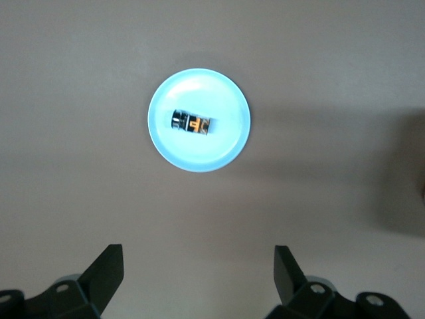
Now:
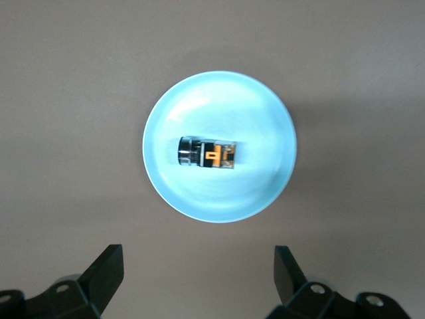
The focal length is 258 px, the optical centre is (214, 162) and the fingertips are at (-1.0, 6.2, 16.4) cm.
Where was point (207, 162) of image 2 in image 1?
[190, 128]
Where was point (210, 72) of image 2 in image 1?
[201, 69]
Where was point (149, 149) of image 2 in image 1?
[152, 115]
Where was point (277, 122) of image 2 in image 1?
[240, 109]
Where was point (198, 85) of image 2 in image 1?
[191, 76]
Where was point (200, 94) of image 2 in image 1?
[191, 82]
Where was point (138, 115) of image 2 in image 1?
[147, 90]
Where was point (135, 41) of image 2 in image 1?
[151, 39]
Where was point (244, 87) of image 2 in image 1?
[221, 82]
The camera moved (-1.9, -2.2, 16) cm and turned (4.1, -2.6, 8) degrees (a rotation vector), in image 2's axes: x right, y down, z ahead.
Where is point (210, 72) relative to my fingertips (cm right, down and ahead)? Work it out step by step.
Same point in image 1: (201, 69)
Lens distortion: small
Corrected for the turn = (201, 69) rotated by (-4.1, 2.6, -8) degrees = (202, 91)
Shift in y = 91 − 72 = 19 px
Pixels from centre = 91 − 162 = -71 px
Depth = (focal length × move down − pixels from centre × move ahead) ÷ shift = (258 × (-2.2) − (-71) × 16) ÷ 19 = (-567.6 − (-1136)) ÷ 19 = 568.4 ÷ 19 = 29.9 cm
Right of the camera = (x − centre x) × depth ÷ focal length = (210 − 214) × 29.9 ÷ 258 = -0.5 cm
Down from the camera = (y − centre y) × depth ÷ focal length = (72 − 162) × 29.9 ÷ 258 = -10.4 cm
Offset = (right, down, depth) − fingertips = (-0.5, -10.4, 29.9) − (-1.0, 6.2, 16.4) = (0.5, -16.6, 13.5) cm
Would closing now pinch that exact spot? no
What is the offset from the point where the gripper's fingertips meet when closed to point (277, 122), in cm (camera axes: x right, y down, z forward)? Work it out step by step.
Same point in image 1: (240, 109)
Lens distortion: small
Corrected for the turn = (240, 109) rotated by (-4.1, 2.6, -8) degrees = (245, 124)
Shift in x = 245 − 277 = -32 px
Pixels from centre = 245 − 214 = 31 px
Depth = (focal length × move right − pixels from centre × move ahead) ÷ shift = (258 × (-1.9) − 31 × 16) ÷ (-32) = (-490.2 − 496) ÷ (-32) = -986.2 ÷ (-32) = 30.8 cm
Right of the camera = (x − centre x) × depth ÷ focal length = (277 − 214) × 30.8 ÷ 258 = 7.5 cm
Down from the camera = (y − centre y) × depth ÷ focal length = (122 − 162) × 30.8 ÷ 258 = -4.8 cm
Offset = (right, down, depth) − fingertips = (7.5, -4.8, 30.8) − (-1.0, 6.2, 16.4) = (8.5, -11.0, 14.4) cm
Would closing now pinch that exact spot? no
